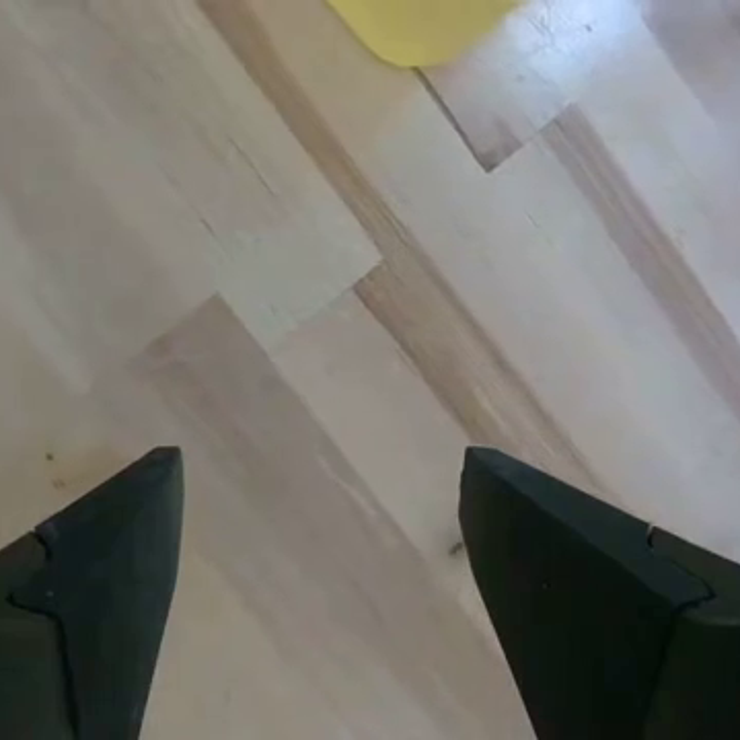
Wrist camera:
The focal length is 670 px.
Distance from the fingertips to the translucent yellow plastic bin seen at (420, 31): 15 cm.
